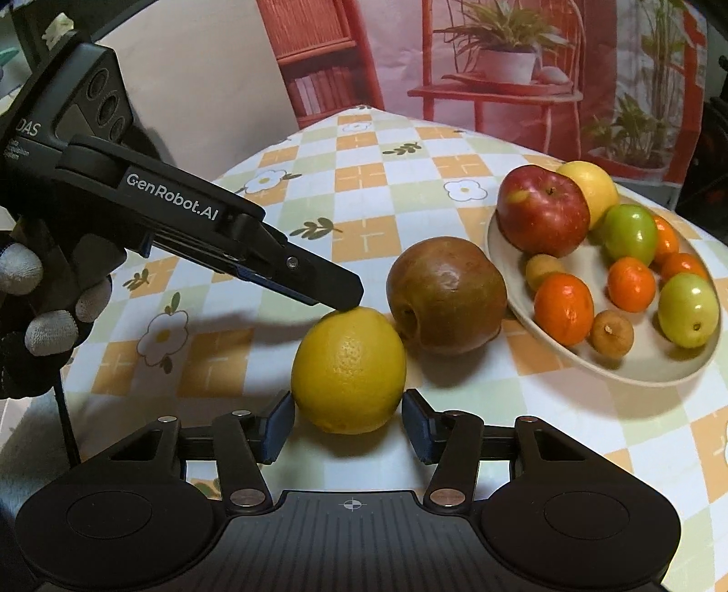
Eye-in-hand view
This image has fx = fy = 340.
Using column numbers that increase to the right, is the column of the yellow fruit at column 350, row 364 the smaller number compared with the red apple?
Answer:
yes
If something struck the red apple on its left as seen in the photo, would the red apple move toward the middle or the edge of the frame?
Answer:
the edge
